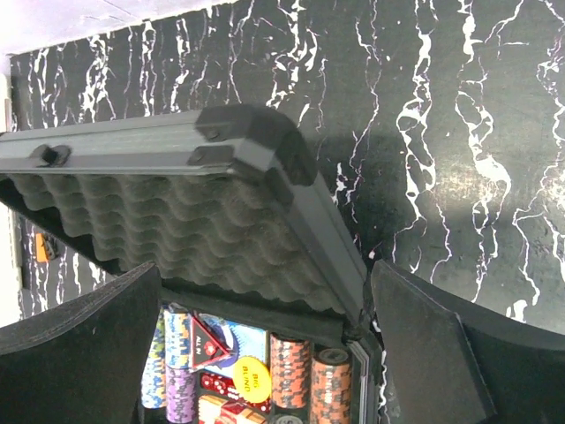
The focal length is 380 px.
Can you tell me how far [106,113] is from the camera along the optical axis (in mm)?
548

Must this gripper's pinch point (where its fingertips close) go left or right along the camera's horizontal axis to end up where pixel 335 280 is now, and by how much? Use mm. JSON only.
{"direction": "right", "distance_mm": 46}

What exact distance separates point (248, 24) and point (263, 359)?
357 mm

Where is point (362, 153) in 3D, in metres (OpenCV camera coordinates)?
(0.074, -0.054, 0.358)

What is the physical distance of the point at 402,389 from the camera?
0.372ft

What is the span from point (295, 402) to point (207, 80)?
1.184 feet

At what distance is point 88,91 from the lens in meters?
0.566

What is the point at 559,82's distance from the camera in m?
0.280

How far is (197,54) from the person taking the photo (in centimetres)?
45.2

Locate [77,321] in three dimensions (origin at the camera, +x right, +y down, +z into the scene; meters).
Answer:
(-0.045, 0.024, 0.082)

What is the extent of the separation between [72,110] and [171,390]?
0.445m

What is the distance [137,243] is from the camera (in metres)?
0.357

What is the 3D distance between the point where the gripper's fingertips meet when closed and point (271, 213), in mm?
62

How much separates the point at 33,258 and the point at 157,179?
0.602 meters

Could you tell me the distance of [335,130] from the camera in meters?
0.370

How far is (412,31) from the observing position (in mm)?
328

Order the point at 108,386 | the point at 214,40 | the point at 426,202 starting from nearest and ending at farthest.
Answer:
the point at 108,386
the point at 426,202
the point at 214,40

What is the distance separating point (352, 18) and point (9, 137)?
313 mm

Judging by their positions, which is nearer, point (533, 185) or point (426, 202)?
point (533, 185)

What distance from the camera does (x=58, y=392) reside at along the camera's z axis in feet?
0.240

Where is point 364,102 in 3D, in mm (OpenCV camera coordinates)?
(75, -100, 354)

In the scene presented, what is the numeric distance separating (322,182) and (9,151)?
0.243m

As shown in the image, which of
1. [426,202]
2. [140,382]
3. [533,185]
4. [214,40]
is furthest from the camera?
[214,40]

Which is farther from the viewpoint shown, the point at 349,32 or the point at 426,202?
the point at 349,32

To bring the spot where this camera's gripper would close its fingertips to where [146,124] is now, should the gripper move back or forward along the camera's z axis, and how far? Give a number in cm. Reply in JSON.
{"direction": "forward", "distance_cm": 6.7}

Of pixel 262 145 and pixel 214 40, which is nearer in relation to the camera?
pixel 262 145

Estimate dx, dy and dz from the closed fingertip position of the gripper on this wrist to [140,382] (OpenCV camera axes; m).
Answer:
(-0.033, 0.034, -0.031)
